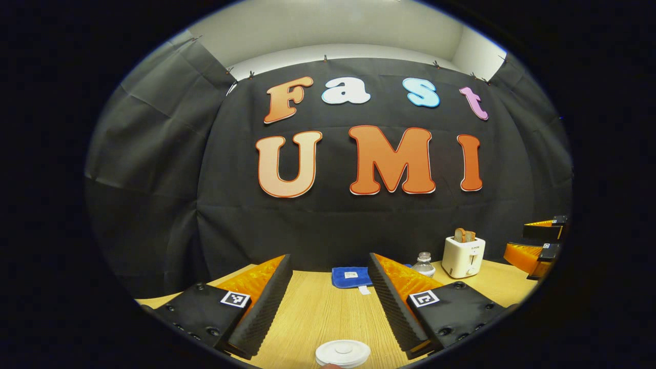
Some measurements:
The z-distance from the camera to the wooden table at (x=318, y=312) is 13.1 inches.
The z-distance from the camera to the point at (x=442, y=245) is 22.2 inches.
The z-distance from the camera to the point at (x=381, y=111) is 25.5 inches.
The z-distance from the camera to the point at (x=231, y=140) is 26.7 inches.
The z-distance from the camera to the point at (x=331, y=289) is 19.5 inches.
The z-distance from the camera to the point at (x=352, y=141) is 25.8 inches.
